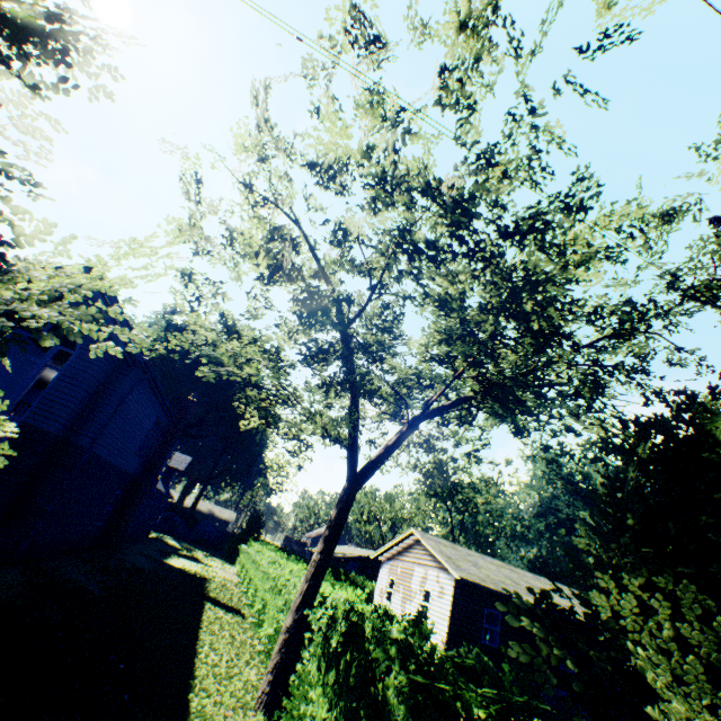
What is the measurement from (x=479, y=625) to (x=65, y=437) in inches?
820

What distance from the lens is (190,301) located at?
9.07 metres

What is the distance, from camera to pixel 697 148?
26.6ft

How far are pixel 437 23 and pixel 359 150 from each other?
3519mm

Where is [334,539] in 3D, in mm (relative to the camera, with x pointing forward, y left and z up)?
(9391, 690, -4651)

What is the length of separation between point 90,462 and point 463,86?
15.8 meters

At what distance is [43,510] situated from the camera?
1133cm

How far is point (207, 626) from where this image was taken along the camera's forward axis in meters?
11.4

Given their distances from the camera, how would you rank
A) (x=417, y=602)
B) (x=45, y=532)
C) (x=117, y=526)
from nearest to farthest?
(x=45, y=532) < (x=117, y=526) < (x=417, y=602)

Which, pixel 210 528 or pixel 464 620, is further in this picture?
pixel 210 528

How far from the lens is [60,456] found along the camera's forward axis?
1157 cm

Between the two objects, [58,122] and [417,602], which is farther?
[417,602]

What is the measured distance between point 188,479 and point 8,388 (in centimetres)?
6586

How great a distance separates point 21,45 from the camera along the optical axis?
2.26 metres

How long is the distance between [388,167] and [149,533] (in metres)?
35.5

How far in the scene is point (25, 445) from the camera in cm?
1048

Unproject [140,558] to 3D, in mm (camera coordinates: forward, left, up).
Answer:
(18828, 11503, -10326)

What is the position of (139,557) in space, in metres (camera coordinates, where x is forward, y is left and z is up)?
(18.94, 11.63, -10.33)

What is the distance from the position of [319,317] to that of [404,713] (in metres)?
6.18

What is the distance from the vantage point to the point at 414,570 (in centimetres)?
2345

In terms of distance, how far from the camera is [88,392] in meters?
11.9

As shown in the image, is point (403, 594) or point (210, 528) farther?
point (210, 528)

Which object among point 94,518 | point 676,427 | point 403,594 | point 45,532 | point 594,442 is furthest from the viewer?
point 403,594
